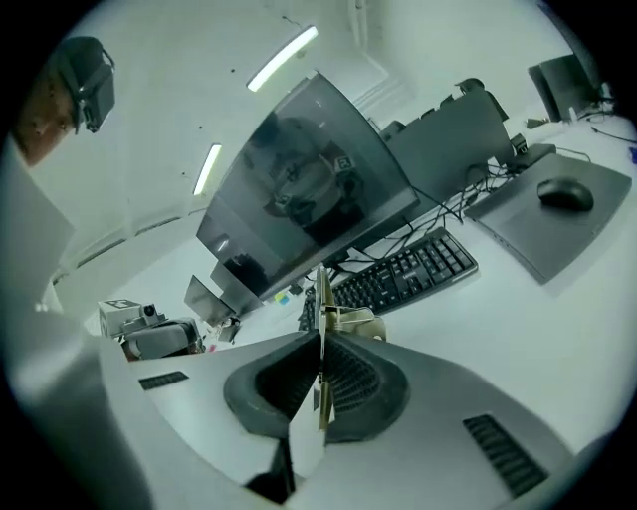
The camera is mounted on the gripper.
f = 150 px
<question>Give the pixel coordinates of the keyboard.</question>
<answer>(x=403, y=278)</answer>
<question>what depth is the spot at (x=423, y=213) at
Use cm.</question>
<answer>Roughly 41.3 cm.</answer>
